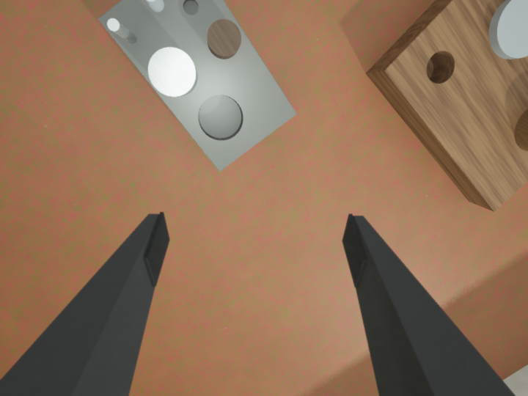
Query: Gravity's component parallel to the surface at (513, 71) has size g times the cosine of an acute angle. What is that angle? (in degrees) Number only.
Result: 90
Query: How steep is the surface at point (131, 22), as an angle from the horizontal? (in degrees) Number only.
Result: 0
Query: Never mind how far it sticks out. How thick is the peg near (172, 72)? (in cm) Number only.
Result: 3.3
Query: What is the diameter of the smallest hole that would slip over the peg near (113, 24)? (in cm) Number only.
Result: 0.7
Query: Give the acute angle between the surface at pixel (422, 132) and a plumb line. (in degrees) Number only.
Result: 0
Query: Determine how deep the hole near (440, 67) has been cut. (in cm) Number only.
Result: 3.1
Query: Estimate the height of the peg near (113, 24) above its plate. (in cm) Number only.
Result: 5.2
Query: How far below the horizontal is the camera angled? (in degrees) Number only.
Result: 71
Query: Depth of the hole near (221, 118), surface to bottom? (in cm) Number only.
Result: 1.9
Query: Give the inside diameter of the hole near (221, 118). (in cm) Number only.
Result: 3.9
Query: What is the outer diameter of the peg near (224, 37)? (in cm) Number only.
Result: 2.6
